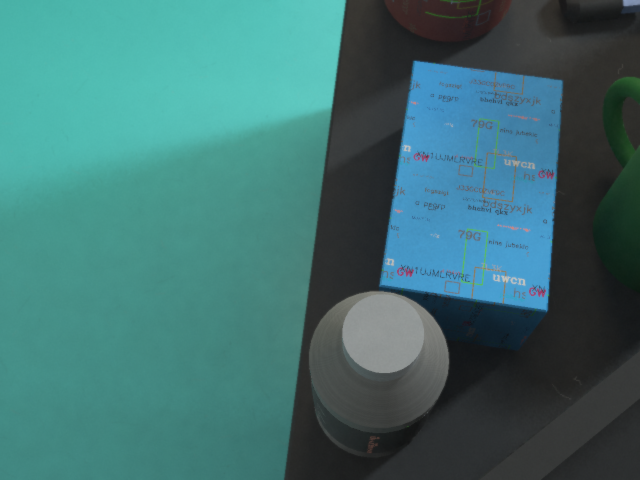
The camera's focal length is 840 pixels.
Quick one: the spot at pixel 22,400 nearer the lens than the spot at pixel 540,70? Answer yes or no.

no

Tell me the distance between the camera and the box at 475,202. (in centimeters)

about 38.3 centimetres

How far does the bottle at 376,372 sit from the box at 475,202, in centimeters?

about 11.6 centimetres

